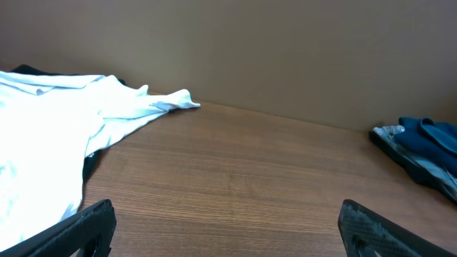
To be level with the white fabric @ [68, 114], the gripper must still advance 291 mm.
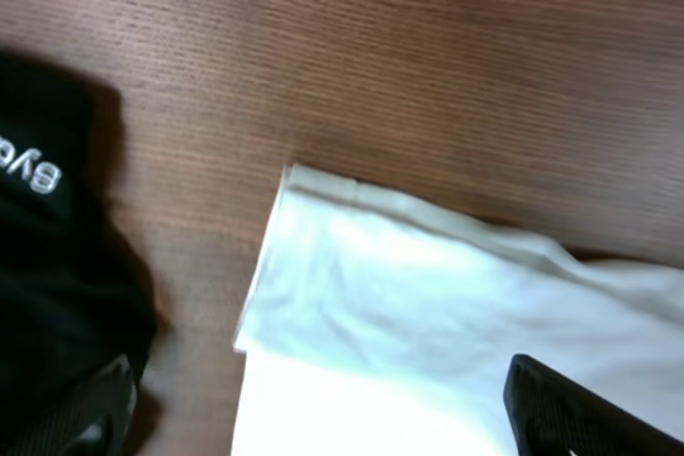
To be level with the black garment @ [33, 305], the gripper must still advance 51 mm.
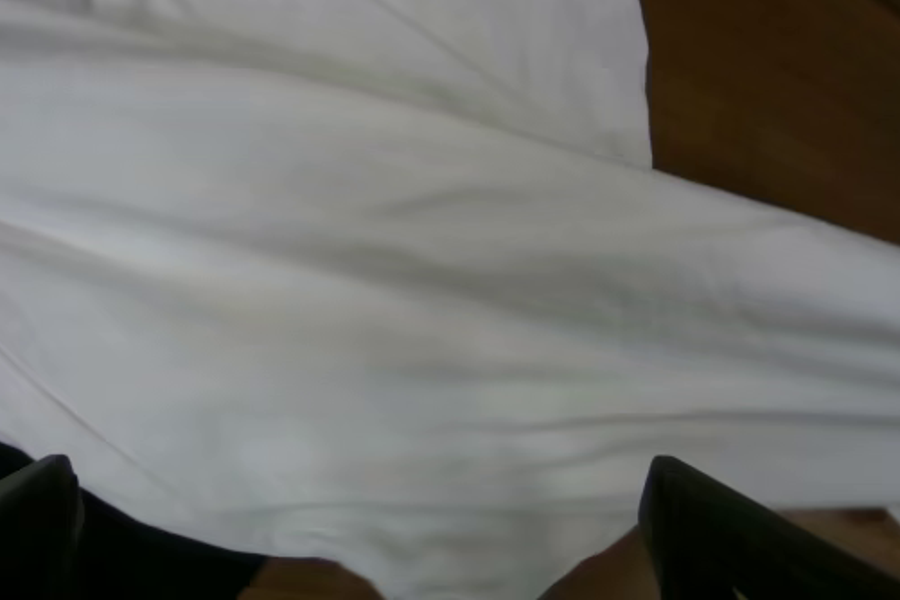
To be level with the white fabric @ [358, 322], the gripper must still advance 166 mm.
